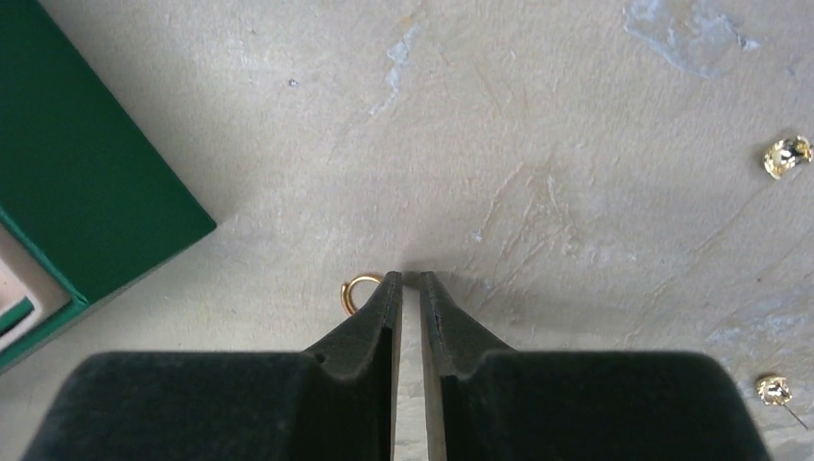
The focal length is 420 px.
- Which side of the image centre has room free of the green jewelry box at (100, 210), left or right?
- right
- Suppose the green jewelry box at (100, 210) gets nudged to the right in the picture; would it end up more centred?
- yes
